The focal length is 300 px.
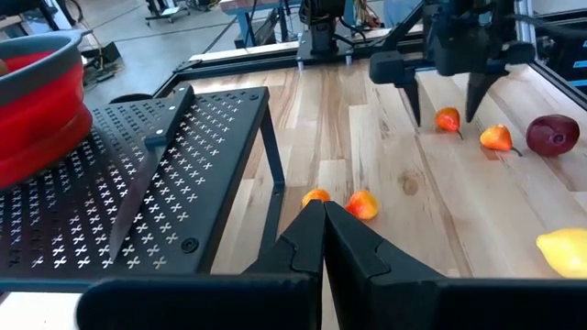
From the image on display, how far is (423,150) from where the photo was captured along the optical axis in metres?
0.394

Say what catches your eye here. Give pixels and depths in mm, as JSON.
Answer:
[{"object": "pear", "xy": [448, 120], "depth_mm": 404}]

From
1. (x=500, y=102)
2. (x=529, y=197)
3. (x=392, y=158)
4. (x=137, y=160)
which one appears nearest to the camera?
(x=137, y=160)

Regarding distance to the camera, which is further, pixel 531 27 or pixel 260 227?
pixel 531 27

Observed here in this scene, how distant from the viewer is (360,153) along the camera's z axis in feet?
1.345

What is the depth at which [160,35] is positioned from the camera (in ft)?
14.722

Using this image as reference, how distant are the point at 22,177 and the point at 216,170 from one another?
0.146 metres

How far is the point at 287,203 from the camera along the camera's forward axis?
1.179 ft

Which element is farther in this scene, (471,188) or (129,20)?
(129,20)

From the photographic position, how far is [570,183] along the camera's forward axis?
31.4 centimetres

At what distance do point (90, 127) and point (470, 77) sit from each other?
1.462 feet

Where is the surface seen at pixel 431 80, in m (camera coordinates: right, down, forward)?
(0.249, -0.161, 0.540)

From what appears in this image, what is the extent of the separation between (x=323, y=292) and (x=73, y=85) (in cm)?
27.4

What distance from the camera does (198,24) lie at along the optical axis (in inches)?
180.71

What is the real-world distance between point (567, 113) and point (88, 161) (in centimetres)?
56.9

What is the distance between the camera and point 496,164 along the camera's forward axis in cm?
35.3

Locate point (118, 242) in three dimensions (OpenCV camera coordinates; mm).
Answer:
(-98, 41, 163)

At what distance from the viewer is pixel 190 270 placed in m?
0.147
